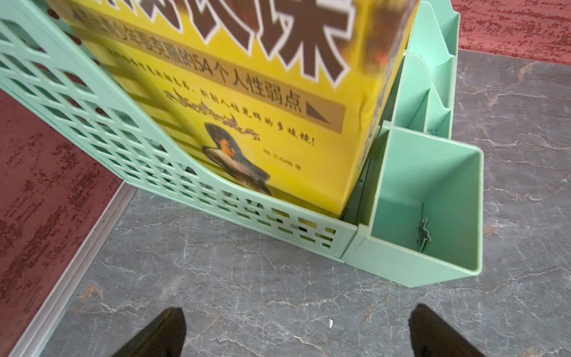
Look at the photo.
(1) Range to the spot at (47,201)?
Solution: About 255 mm.
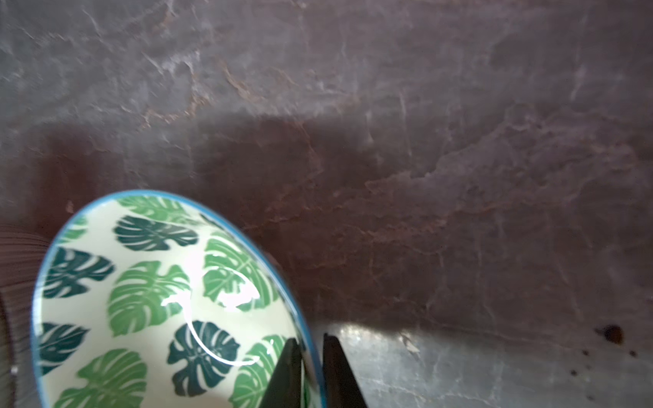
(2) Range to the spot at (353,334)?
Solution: About 127 mm.
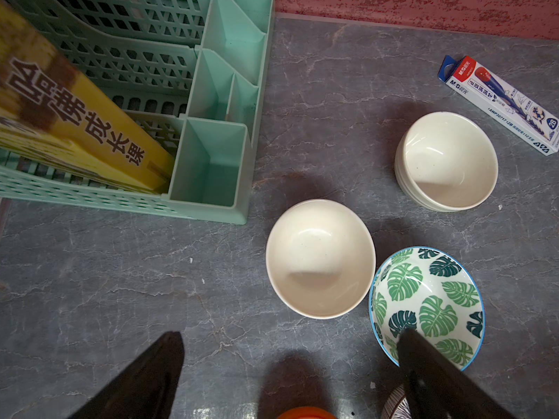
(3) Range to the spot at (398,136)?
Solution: About 340 mm.
